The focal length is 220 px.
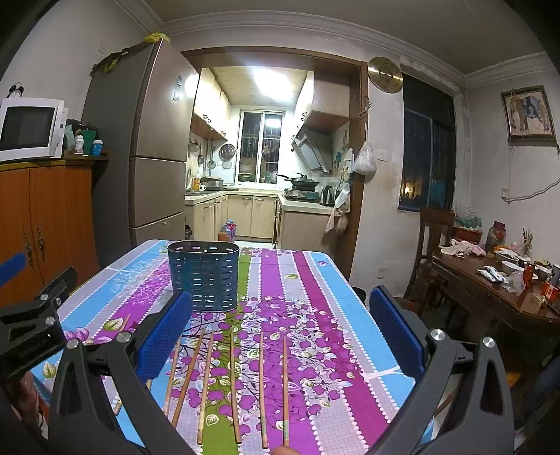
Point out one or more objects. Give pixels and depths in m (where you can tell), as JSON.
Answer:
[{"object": "chair", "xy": [434, 238], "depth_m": 1.643}, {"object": "cluttered wooden dining table", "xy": [506, 294]}, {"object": "chopsticks", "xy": [233, 378], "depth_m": 0.266}, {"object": "holder", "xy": [205, 280], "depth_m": 0.412}]

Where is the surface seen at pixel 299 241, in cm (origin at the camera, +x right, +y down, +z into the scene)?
(16.1, 9.1, 193.9)

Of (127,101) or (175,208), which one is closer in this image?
(127,101)

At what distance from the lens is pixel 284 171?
371.1 centimetres

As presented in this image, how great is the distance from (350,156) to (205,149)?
2.676 meters

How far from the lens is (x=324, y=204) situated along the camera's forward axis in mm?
2189

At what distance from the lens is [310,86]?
1.735m

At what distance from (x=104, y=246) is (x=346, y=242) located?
178.7 centimetres

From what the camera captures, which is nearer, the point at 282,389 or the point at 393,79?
the point at 282,389

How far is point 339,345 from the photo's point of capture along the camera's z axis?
364 mm

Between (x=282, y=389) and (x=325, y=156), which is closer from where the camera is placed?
(x=282, y=389)

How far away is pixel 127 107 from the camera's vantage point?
760 mm

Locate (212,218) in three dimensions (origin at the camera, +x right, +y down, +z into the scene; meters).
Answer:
(-0.831, -0.150, 2.515)

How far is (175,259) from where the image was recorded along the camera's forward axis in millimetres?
391

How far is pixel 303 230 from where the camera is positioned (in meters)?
1.912

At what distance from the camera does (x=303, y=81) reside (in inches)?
89.13

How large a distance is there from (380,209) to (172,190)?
1.552 m

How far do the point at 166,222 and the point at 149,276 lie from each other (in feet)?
2.487
